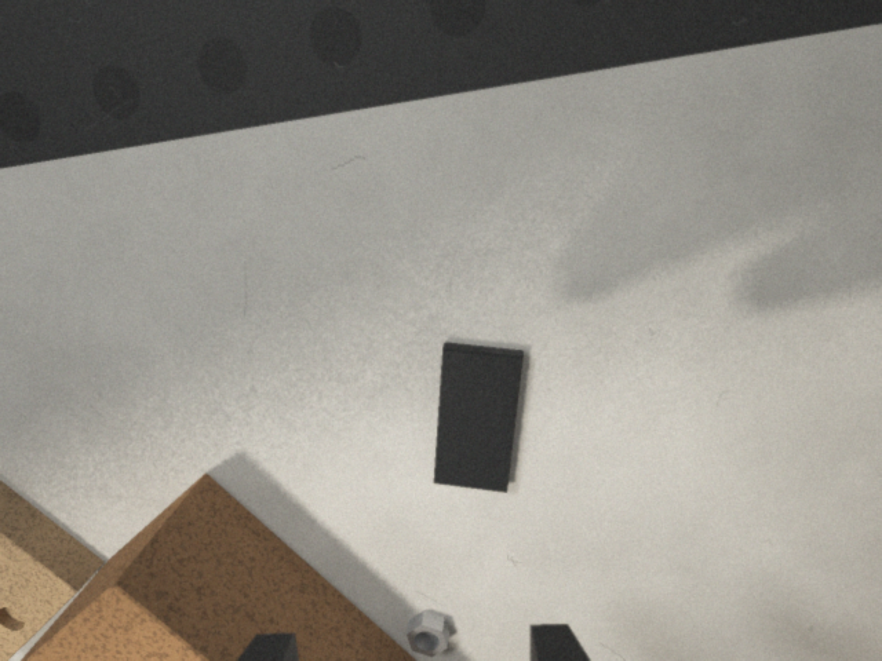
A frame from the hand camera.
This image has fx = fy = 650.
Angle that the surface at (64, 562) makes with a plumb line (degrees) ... 0
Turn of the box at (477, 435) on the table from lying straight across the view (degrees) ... 86
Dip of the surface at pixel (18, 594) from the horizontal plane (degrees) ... 0
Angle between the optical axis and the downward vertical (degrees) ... 22
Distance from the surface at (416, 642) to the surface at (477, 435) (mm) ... 107
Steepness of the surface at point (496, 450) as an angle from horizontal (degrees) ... 0
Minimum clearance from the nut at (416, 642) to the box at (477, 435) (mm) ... 70
